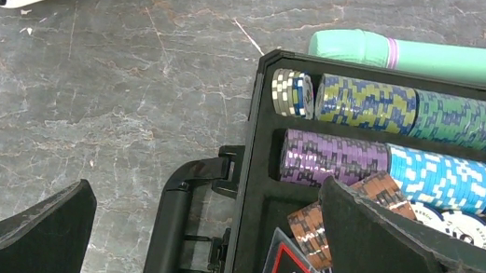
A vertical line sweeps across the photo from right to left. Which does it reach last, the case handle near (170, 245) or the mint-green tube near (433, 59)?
the case handle
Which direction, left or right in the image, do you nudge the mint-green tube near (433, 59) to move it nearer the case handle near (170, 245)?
left
